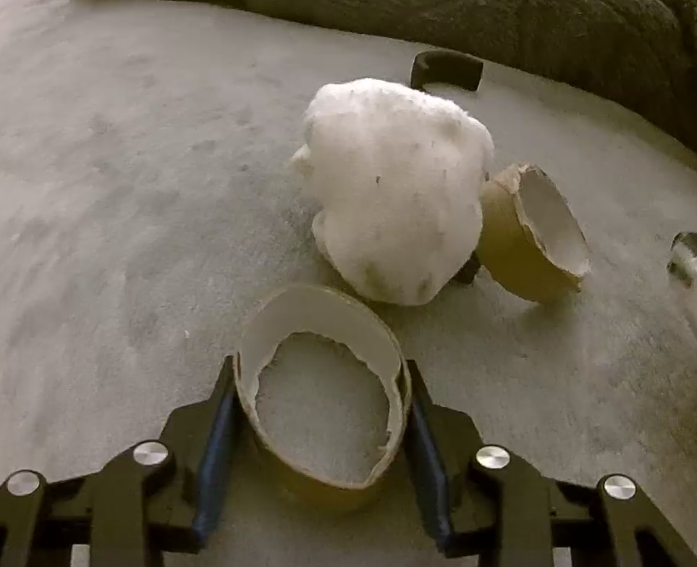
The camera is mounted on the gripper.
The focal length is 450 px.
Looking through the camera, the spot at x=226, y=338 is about 12.8 centimeters away.
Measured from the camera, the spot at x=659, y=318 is 14.7 centimeters away.
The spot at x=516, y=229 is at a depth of 12.2 centimeters.
